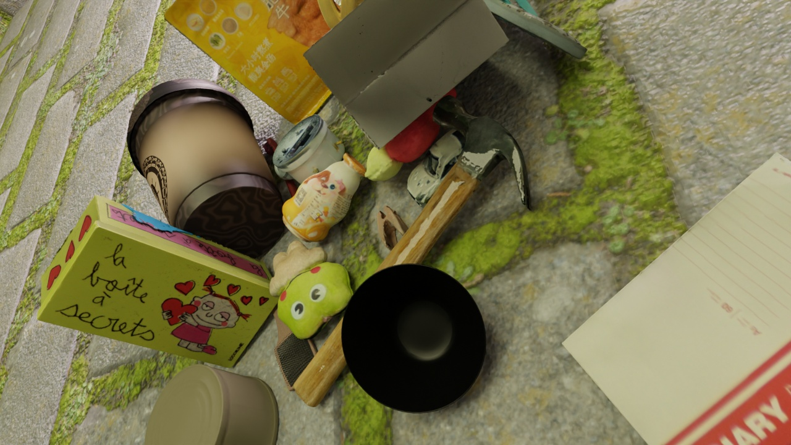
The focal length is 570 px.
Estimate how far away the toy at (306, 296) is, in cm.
62.5
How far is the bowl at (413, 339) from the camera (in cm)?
49.6
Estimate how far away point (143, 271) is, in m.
0.585
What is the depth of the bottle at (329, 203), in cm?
65.7
